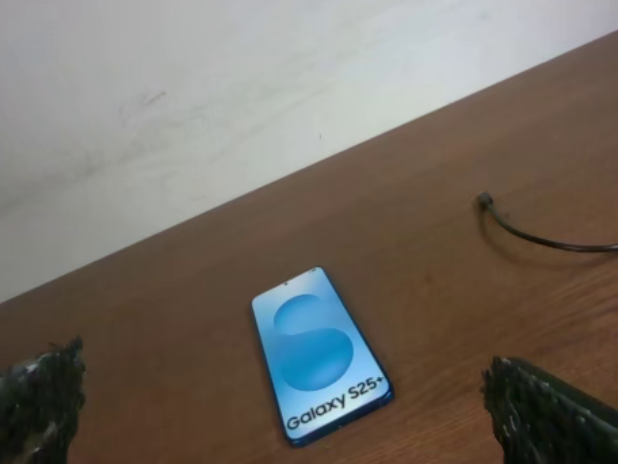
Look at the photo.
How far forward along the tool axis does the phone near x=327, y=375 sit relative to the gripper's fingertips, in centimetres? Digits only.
15.4
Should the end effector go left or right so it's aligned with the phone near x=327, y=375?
right
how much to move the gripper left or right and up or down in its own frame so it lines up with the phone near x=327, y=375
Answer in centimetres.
2.4 to the right, 15.6 down
